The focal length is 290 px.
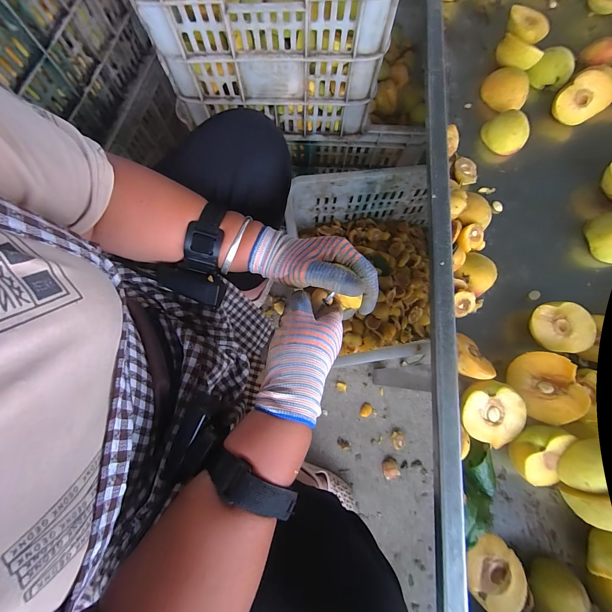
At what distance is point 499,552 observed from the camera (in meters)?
0.286

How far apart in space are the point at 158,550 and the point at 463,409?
11.57 inches

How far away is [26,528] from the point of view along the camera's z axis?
13.9 cm

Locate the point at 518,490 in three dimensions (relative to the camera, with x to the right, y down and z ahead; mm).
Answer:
(234, 203, 323)

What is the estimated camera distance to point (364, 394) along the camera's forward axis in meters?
0.736

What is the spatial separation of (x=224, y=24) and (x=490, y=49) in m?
0.419

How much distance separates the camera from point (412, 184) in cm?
59.7

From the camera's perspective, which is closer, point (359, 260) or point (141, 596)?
point (141, 596)

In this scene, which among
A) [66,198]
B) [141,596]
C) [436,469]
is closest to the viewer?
[141,596]

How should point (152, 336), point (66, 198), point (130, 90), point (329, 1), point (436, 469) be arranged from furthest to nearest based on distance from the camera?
point (130, 90), point (329, 1), point (152, 336), point (436, 469), point (66, 198)

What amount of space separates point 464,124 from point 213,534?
572mm

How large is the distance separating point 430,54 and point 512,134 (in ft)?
0.514

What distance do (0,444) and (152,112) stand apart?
2.553 ft

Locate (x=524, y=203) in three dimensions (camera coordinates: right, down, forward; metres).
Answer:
(0.302, -0.141, 0.406)

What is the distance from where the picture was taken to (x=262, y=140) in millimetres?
392

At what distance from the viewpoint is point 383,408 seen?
2.391 feet

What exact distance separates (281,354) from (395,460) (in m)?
0.605

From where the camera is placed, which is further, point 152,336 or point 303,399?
point 152,336

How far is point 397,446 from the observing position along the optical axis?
27.52 inches

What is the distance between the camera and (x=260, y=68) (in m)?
0.450

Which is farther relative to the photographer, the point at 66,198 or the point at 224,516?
the point at 66,198

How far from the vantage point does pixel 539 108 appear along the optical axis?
46.2 centimetres

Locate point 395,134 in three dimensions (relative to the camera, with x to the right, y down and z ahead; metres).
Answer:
(0.186, -0.356, 0.609)
